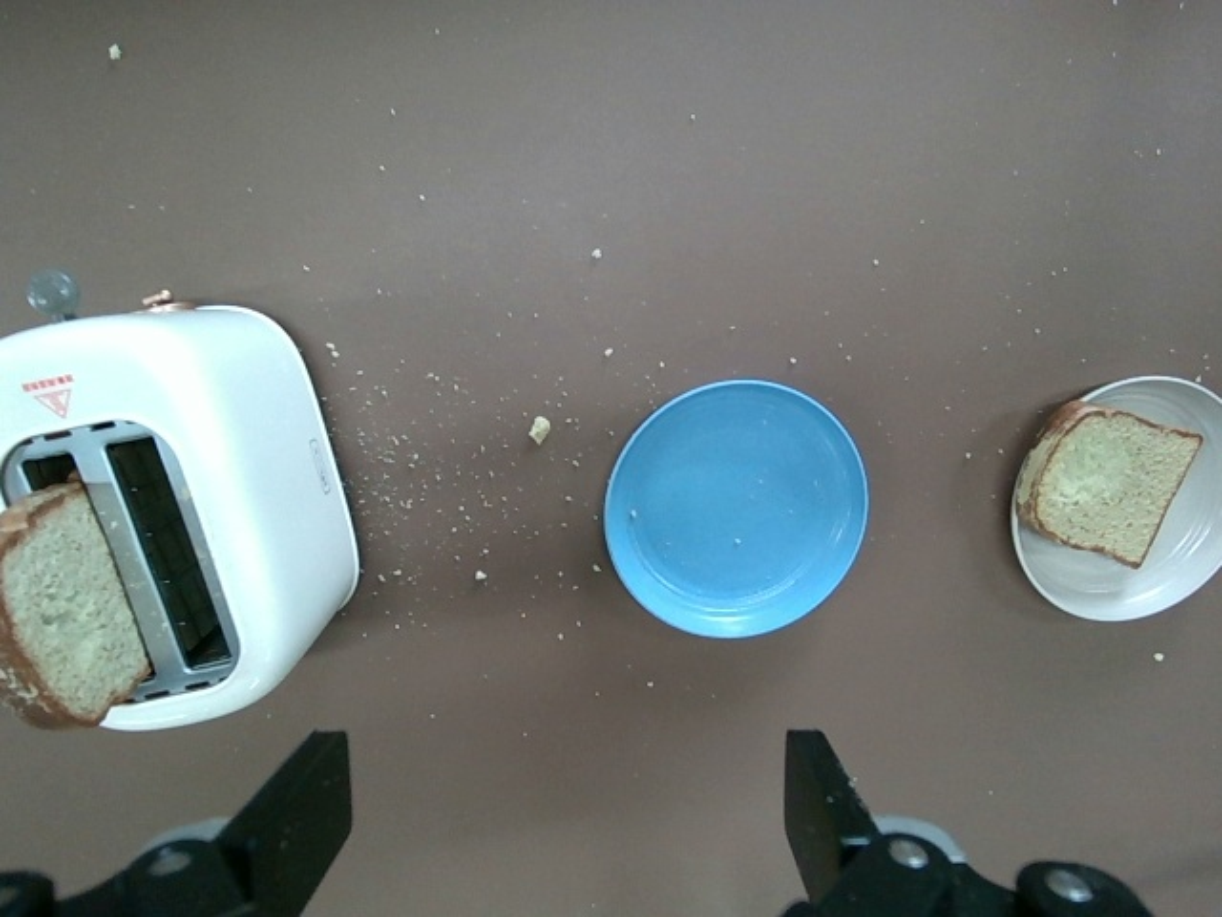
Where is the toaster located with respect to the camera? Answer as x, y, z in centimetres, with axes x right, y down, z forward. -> (-21.8, -3.0, 36.6)
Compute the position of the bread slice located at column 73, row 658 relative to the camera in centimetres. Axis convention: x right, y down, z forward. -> (-25.5, 9.0, 34.4)
